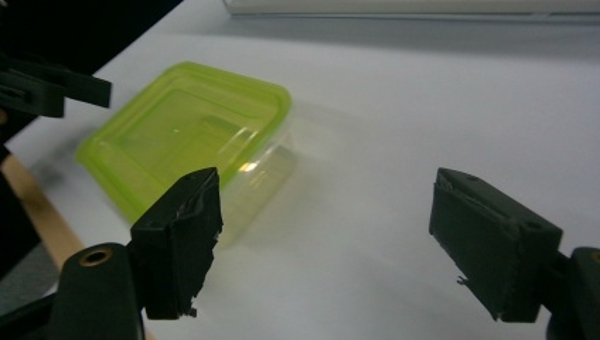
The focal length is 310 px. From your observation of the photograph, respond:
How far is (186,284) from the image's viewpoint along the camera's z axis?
73 mm

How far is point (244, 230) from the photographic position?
0.639 ft

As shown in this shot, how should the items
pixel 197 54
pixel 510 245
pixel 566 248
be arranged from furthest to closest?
1. pixel 197 54
2. pixel 566 248
3. pixel 510 245

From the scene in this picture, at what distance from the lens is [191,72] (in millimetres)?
241

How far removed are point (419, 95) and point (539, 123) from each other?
69 millimetres

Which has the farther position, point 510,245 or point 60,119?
point 60,119

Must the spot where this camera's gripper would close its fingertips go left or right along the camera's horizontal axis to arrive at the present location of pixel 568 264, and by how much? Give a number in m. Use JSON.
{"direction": "right", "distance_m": 0.046}

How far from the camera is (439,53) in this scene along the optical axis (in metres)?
0.22

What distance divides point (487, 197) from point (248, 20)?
0.37 m

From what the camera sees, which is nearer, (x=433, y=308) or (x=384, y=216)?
(x=433, y=308)

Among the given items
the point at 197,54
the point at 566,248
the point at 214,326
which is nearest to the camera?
the point at 566,248

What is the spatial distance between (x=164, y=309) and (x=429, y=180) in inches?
5.76

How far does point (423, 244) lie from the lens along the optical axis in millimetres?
152

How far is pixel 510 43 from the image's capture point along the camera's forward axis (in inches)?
8.15

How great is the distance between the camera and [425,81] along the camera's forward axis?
0.21 meters

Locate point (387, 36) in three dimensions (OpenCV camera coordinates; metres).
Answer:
(0.074, -0.114, 0.258)

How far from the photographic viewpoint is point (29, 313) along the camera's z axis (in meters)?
0.06

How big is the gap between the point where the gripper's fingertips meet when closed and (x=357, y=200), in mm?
72

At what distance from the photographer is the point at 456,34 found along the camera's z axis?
0.23 m

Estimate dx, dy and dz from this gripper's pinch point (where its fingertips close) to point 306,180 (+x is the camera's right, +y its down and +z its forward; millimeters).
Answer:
(-4, -2, 87)

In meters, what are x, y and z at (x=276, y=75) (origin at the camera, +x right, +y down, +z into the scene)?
(-0.020, -0.087, 0.282)

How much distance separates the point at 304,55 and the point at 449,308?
233mm

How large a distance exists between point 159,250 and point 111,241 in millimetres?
213

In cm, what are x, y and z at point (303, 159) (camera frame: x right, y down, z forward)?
(0.3, -0.8, 21.1)

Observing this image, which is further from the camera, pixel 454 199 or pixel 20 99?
pixel 20 99

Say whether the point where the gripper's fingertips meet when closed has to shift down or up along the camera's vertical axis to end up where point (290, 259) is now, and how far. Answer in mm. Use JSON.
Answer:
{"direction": "down", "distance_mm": 42}

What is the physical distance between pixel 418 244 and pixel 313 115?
122 millimetres
